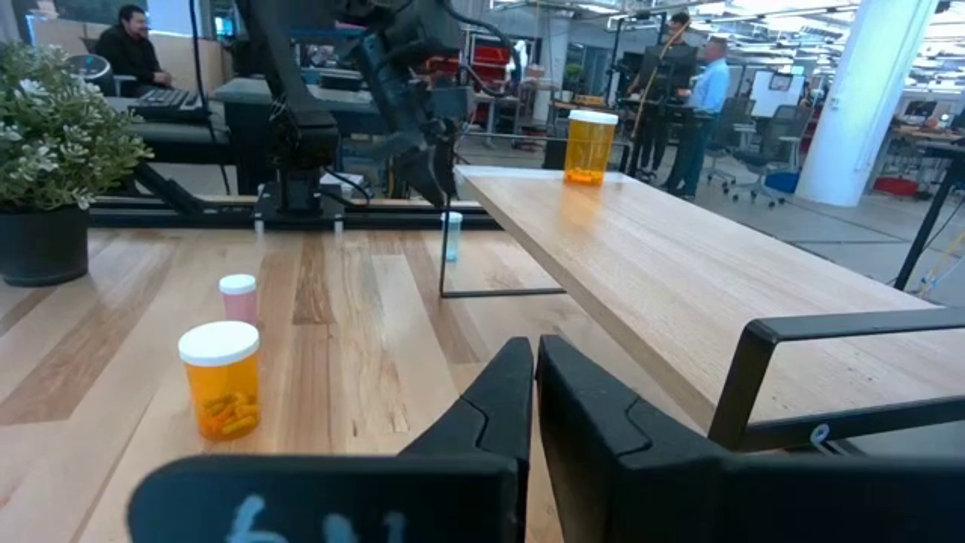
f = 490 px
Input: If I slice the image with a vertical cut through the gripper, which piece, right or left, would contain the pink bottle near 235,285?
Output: left
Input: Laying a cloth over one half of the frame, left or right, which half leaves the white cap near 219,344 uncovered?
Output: right
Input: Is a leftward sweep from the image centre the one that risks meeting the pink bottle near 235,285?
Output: yes
